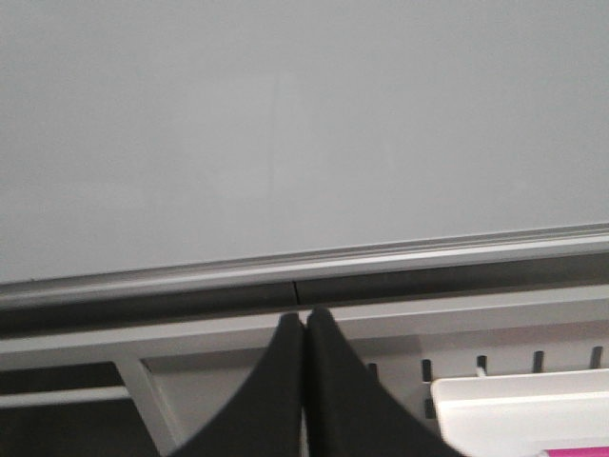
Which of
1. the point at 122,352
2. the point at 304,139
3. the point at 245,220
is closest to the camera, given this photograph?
the point at 304,139

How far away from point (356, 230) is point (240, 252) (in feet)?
0.252

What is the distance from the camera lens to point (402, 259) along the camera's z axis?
0.966 ft

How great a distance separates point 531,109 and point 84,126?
0.809 ft

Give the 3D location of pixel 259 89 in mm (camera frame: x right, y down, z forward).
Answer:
(-27, -69, 252)

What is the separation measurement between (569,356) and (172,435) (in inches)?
12.57

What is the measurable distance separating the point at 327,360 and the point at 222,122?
0.198 m

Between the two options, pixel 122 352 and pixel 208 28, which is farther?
pixel 122 352

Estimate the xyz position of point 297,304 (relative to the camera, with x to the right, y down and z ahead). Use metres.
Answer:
(-0.008, 0.061, 0.331)

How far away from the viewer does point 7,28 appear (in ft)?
0.796

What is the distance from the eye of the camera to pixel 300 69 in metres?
0.246

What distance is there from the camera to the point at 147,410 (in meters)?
0.379

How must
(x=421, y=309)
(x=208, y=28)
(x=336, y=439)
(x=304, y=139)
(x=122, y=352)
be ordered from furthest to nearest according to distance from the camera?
(x=122, y=352), (x=421, y=309), (x=304, y=139), (x=208, y=28), (x=336, y=439)

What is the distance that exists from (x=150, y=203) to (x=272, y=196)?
7.6cm

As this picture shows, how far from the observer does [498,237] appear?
29.0 centimetres

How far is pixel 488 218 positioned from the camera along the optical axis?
284mm

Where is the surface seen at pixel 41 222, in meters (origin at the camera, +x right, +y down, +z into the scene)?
(-0.170, 0.002, 0.299)

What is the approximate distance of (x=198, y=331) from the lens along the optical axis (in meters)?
0.336

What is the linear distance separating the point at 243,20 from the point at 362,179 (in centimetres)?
10.7

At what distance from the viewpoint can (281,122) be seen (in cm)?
26.0

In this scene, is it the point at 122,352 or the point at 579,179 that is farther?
the point at 122,352

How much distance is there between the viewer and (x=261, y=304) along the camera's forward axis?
1.089 ft
